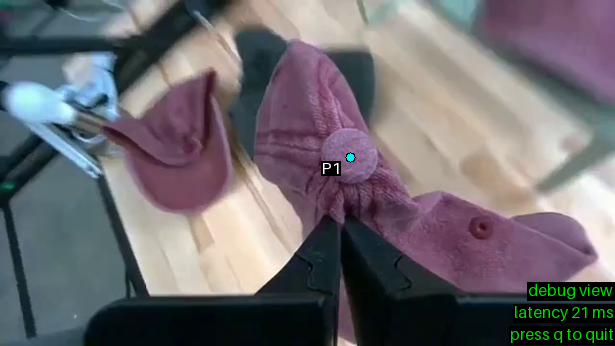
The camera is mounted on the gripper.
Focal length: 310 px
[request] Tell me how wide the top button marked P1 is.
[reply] roughly 2.2cm
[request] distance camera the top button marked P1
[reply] roughly 11.1cm
